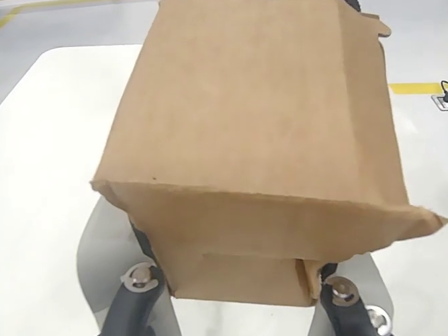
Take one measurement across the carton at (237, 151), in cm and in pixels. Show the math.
Real span: about 7.6 cm
Endpoints: (102, 194), (390, 104)
Apparent span = sqrt((390 - 102)^2 + (194 - 104)^2) = 302 px
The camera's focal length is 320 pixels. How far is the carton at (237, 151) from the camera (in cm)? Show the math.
Distance from the camera = focal length * real span / apparent span = 320 * 7.6 / 302 = 8.1 cm
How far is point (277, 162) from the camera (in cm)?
7.2
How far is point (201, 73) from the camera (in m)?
0.09
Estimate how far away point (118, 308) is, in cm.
8.2
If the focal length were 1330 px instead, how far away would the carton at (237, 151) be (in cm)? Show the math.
Distance from the camera = focal length * real span / apparent span = 1330 * 7.6 / 302 = 33.5 cm
